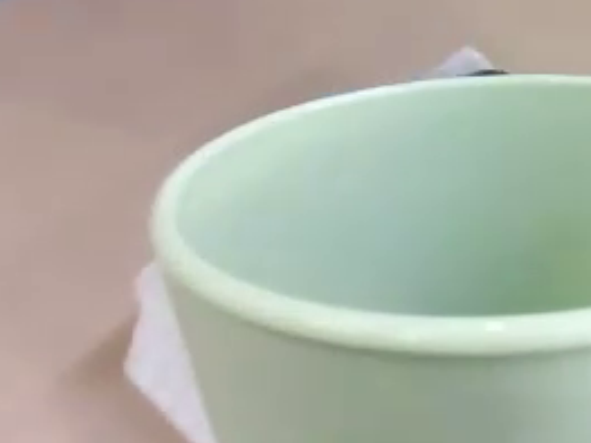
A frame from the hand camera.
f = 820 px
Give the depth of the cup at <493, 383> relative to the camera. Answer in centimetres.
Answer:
approximately 6.2 cm
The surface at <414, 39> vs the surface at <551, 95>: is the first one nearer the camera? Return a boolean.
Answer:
false
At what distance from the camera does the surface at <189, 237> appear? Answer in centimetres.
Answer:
approximately 9.4 cm
